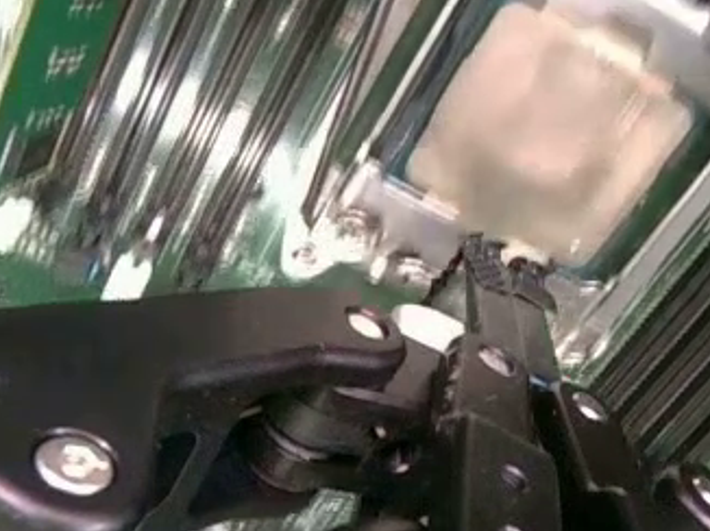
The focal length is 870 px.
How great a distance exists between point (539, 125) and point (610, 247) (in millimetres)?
32

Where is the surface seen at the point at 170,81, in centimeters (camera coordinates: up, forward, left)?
(3.3, 16.6, 3.3)

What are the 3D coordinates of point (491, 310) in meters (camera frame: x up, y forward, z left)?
(-0.008, 0.145, -0.023)

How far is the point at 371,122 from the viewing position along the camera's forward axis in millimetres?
166

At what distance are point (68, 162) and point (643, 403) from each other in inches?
5.26

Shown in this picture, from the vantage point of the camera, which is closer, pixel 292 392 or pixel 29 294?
pixel 292 392

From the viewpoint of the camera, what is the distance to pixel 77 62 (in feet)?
0.498

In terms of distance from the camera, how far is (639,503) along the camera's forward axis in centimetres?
9.7

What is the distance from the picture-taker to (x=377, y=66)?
16.2cm

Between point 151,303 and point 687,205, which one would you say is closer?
point 151,303

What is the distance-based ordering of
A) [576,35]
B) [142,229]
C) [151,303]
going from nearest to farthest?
[151,303] < [576,35] < [142,229]

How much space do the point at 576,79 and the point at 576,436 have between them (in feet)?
0.235

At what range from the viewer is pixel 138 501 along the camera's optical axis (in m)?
0.070

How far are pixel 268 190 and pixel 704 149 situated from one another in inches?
3.35

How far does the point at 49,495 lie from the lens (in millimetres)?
66

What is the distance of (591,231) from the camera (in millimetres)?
170

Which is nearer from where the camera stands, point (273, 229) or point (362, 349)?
point (362, 349)

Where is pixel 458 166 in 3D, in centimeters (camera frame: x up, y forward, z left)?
(1.9, 16.5, -2.0)

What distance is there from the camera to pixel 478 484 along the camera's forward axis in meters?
0.086

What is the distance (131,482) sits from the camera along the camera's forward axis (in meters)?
0.071

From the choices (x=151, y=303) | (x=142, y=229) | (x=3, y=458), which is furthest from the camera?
(x=142, y=229)

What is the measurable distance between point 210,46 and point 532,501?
108mm
